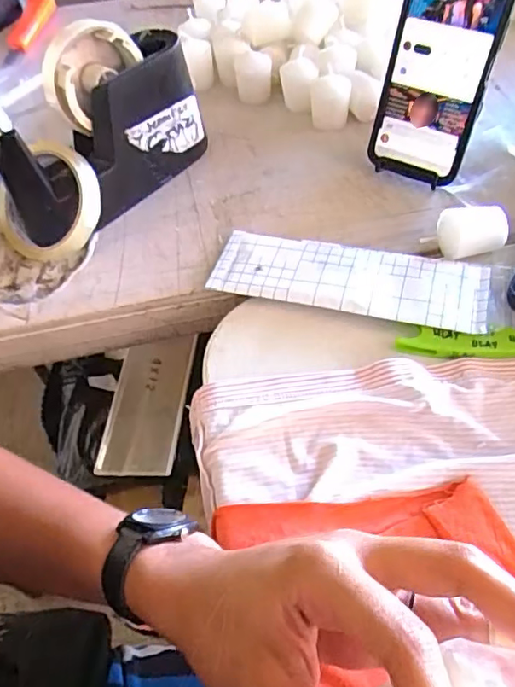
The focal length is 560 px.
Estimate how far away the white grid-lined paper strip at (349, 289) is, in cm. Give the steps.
Edges: (218, 260), (490, 301)
True span ~ 20.4 cm
Apparent span = sqrt((490 - 218)**2 + (301 - 260)**2) = 275 px
Distance = focal length * true span / apparent span = 560 * 20.4 / 275 = 41.5 cm
